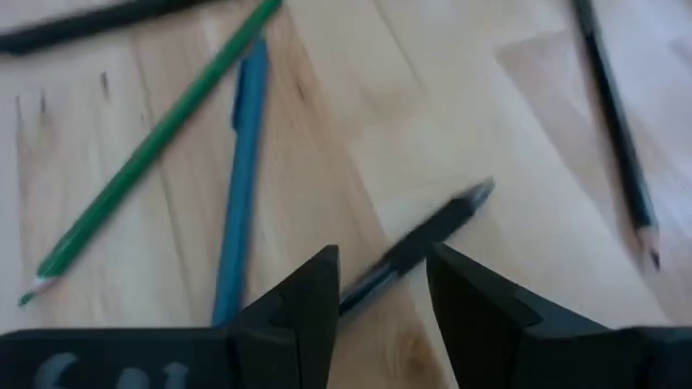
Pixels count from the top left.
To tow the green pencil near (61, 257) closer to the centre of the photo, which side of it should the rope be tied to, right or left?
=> right
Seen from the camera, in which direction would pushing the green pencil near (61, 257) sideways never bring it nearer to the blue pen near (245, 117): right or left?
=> left
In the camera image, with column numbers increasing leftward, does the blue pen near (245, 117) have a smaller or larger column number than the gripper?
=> larger
